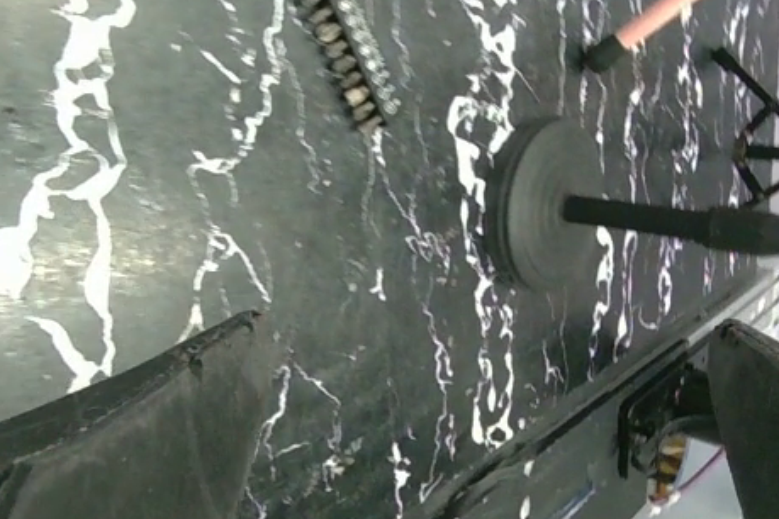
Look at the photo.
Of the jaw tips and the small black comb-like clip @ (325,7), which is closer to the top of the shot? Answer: The small black comb-like clip @ (325,7) is closer to the top edge than the jaw tips.
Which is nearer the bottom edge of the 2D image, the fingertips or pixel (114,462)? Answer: Pixel (114,462) is nearer the bottom of the 2D image than the fingertips.
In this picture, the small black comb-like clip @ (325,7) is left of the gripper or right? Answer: Left, I think.
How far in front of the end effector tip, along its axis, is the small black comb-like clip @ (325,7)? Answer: Close to 18.2 cm.
